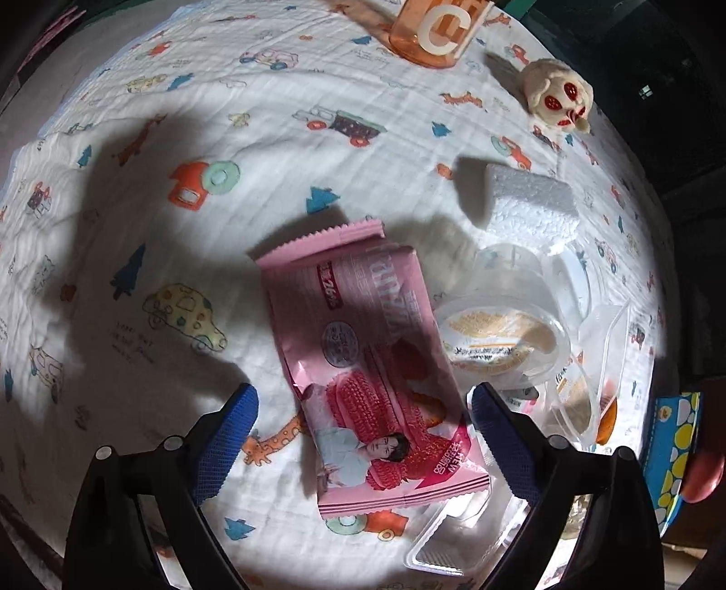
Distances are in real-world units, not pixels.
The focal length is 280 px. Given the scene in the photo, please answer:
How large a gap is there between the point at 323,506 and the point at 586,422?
0.151 metres

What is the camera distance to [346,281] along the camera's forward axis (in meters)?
0.109

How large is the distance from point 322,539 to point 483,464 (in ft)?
0.303

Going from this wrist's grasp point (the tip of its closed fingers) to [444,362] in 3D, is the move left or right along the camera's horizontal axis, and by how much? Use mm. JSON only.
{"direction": "right", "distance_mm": 32}

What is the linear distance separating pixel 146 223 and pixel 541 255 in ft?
0.838

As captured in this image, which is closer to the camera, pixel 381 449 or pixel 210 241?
pixel 381 449

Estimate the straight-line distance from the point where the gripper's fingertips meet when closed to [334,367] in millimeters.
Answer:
26

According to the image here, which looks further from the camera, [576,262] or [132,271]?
[576,262]

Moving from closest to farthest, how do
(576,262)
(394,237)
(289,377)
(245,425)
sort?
(245,425), (289,377), (394,237), (576,262)

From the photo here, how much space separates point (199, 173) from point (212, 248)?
49 millimetres

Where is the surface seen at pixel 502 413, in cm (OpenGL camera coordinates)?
(4.8, -3.6, -8.3)

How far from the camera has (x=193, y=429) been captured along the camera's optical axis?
0.240ft

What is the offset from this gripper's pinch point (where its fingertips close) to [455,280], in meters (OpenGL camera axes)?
(0.053, 0.051, -0.020)

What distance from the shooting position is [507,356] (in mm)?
116

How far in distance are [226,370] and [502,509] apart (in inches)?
7.58

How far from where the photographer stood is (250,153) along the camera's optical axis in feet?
0.436

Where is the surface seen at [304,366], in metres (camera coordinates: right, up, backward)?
(-0.024, -0.024, -0.112)

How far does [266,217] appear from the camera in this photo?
0.428ft

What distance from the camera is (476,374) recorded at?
12.5cm

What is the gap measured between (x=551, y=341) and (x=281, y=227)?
134 mm

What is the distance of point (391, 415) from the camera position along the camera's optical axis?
10.3 centimetres

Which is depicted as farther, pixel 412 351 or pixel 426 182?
pixel 426 182

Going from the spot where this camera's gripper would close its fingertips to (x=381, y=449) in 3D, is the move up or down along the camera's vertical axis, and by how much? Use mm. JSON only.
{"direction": "down", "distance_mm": 21}

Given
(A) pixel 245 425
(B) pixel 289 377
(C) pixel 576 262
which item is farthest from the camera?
(C) pixel 576 262

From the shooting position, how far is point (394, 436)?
102mm

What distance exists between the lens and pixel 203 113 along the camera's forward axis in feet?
0.425

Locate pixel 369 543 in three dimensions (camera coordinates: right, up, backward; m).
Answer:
(0.004, -0.129, -0.114)
